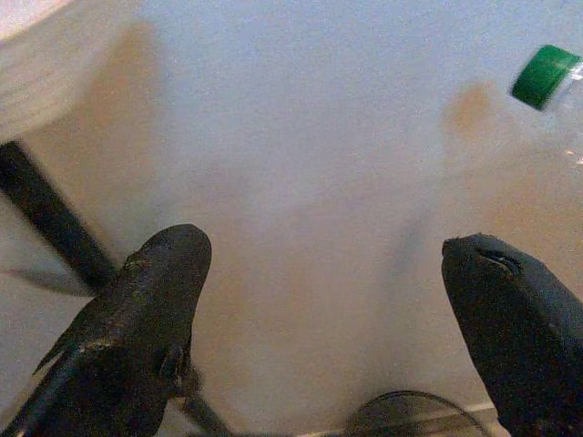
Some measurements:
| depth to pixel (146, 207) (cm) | 30.4 |
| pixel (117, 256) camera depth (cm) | 34.1 |
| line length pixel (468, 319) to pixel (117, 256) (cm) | 32.6 |
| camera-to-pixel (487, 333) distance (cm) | 7.8 |
